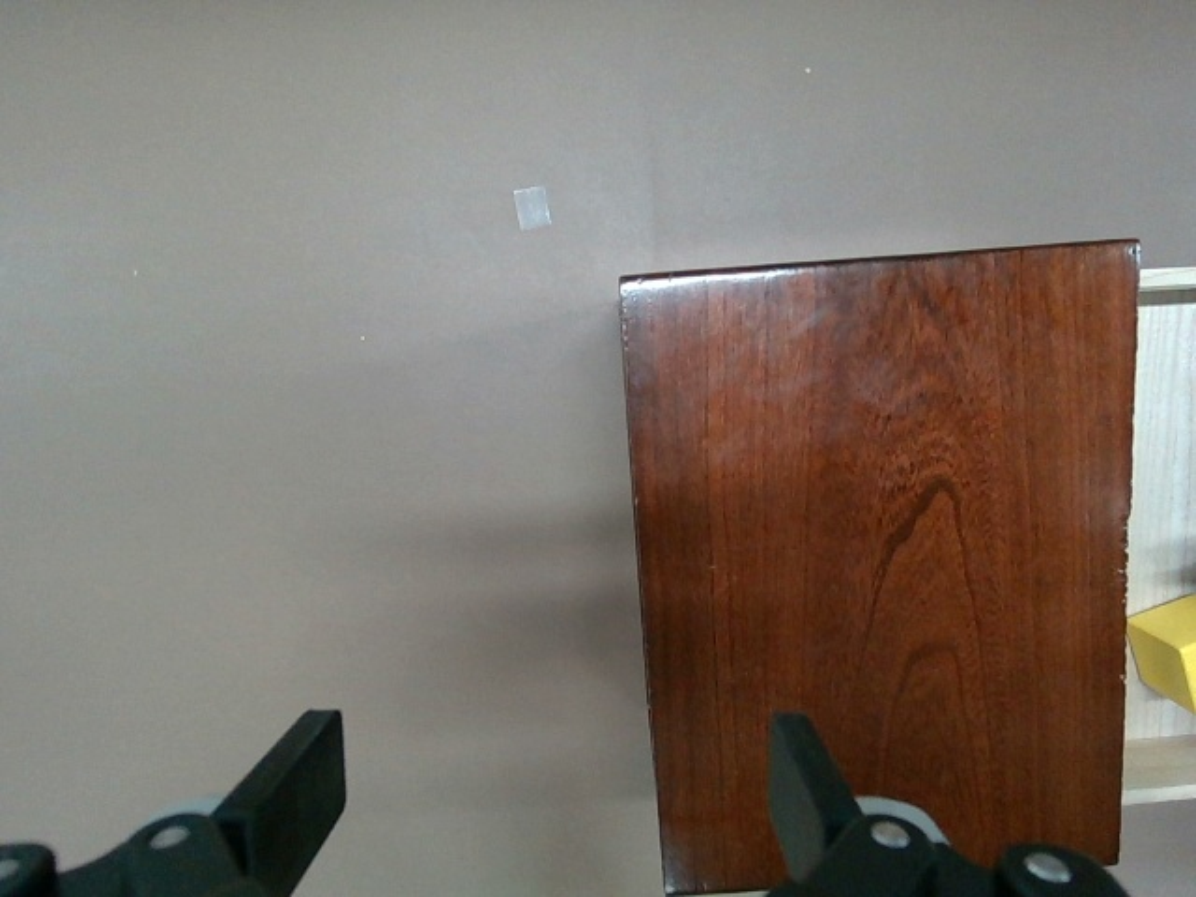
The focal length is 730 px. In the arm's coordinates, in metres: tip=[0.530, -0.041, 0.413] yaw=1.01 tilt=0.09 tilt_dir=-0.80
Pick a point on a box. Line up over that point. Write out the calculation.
Box: at (877, 561)
Where the gripper would land: (602, 442)
Offset right in the picture ≈ 0.147 m
Offset up in the picture ≈ -0.031 m
Picture right, in the arm's axes = (cos(yaw), sin(yaw)) = (cos(1.01), sin(1.01)) = (0.532, 0.847)
Picture up, in the arm's axes = (-sin(yaw), cos(yaw)) = (-0.847, 0.532)
Move = offset right × picture right + offset up × picture up = 0.147 × (0.532, 0.847) + (-0.031) × (-0.847, 0.532) = (0.104, 0.108) m
Target = tip + move = (0.530, -0.041) + (0.104, 0.108) = (0.634, 0.067) m
Distance to move = √(0.104² + 0.108²) = 0.150 m
Lined up before the move (within 0.02 m)? 0.150 ≥ 0.02, so no
